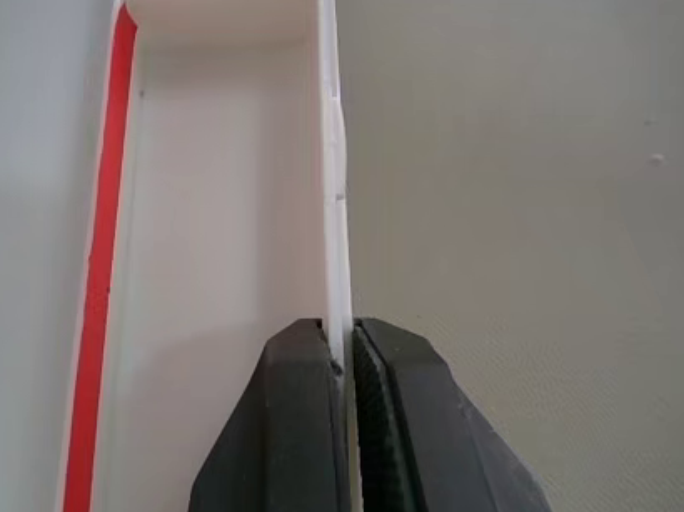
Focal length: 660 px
depth of the point at <613, 135>
14.4 cm
From this vantage point, how far off is the point at <523, 207>?
13.3 cm
Tell me if the point at <432, 352> is beyond 20 cm from the camera.
no
What's the spatial distance between the point at <541, 499> and the point at <613, 135>?
10.0 cm
